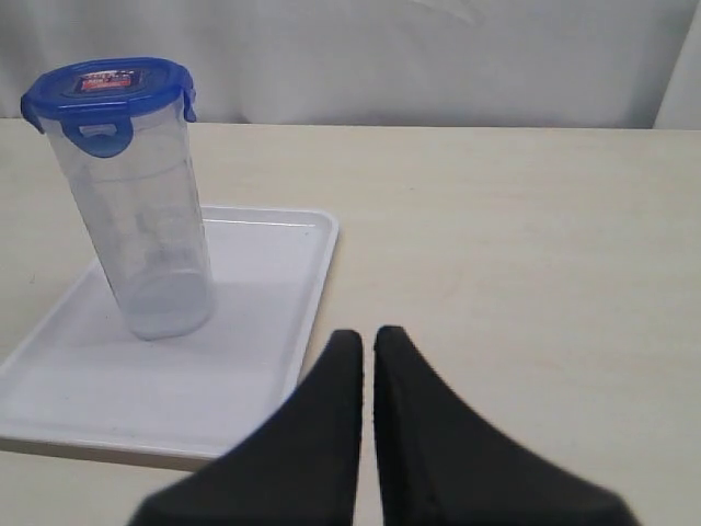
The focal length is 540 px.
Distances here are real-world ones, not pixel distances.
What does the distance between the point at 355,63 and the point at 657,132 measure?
1.224ft

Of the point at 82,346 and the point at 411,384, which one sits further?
the point at 82,346

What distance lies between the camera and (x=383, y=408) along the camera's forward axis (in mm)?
99

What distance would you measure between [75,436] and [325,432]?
0.308 metres

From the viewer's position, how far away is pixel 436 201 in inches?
21.13

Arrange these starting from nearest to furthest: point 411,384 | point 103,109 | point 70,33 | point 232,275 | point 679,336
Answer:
point 411,384
point 103,109
point 679,336
point 232,275
point 70,33

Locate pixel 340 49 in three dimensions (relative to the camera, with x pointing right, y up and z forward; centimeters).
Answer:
(-1.1, 23.5, 66.8)

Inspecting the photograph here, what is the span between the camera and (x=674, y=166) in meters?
0.580

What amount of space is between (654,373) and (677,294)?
0.092 m

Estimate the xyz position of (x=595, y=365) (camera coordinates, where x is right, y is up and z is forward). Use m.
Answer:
(0.161, -0.082, 0.355)

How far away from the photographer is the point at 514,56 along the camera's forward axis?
632mm

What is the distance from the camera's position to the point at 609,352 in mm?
364

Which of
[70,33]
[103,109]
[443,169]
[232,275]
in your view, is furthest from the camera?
[70,33]

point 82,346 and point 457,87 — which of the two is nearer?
point 82,346

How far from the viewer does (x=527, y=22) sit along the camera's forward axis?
1.987 ft

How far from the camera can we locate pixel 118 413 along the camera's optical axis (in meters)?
0.337

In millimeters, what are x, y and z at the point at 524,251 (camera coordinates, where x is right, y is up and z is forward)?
(149, -9, 462)

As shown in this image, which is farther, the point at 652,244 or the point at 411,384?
the point at 652,244

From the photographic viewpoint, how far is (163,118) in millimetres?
305

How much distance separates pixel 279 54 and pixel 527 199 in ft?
1.177

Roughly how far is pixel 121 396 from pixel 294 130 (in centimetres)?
43.3

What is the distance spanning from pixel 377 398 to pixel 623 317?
34.2cm

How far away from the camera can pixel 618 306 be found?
15.80 inches
